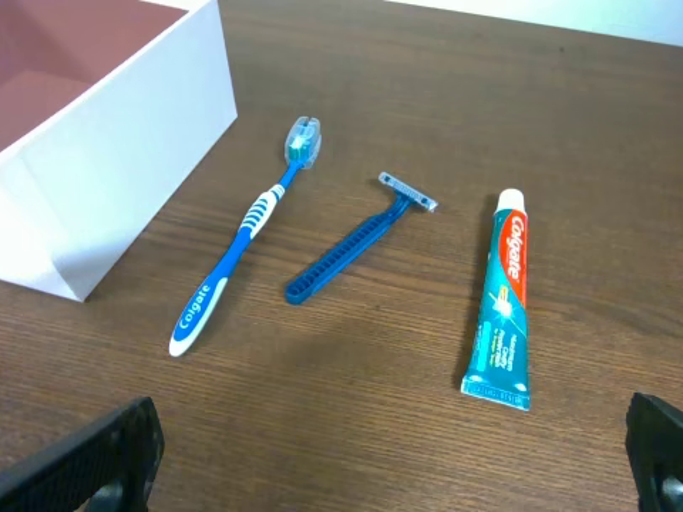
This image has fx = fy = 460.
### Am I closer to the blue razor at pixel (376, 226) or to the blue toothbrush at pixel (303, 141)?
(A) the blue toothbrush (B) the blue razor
B

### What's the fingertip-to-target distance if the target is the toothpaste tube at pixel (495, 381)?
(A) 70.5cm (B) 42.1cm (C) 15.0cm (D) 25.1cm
C

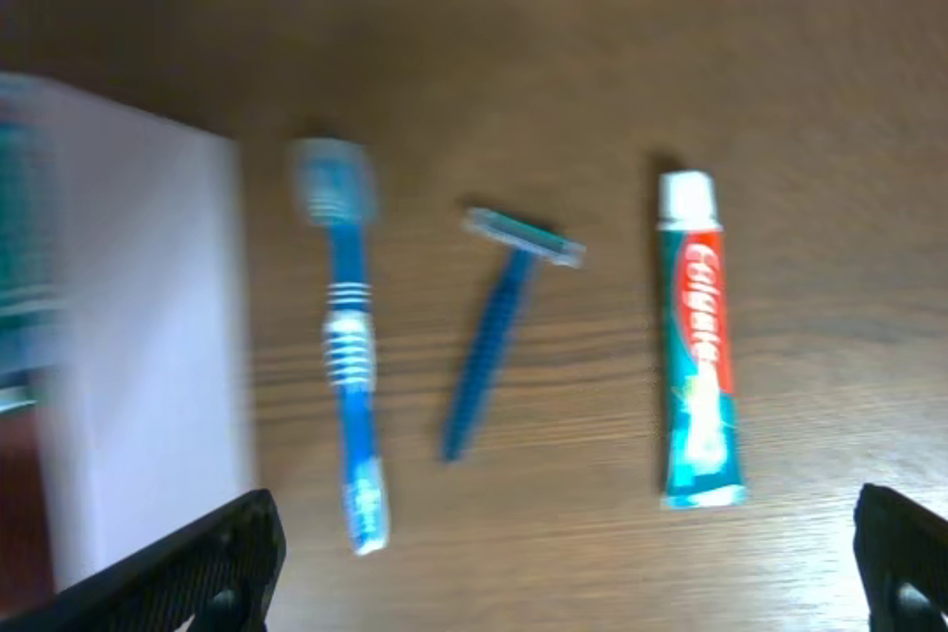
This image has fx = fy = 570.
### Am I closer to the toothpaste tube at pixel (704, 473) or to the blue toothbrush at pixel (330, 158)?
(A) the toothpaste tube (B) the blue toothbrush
A

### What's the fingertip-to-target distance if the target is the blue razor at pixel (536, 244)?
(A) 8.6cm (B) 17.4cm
B

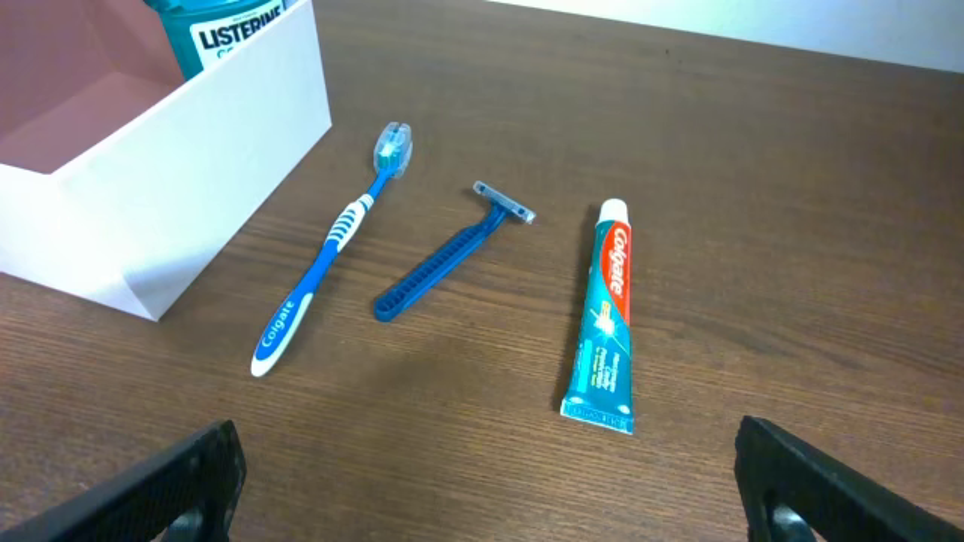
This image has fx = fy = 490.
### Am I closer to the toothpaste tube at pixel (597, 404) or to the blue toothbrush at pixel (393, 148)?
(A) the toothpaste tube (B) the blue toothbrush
A

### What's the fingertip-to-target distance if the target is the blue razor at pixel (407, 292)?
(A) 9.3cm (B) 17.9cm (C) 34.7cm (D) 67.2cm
B

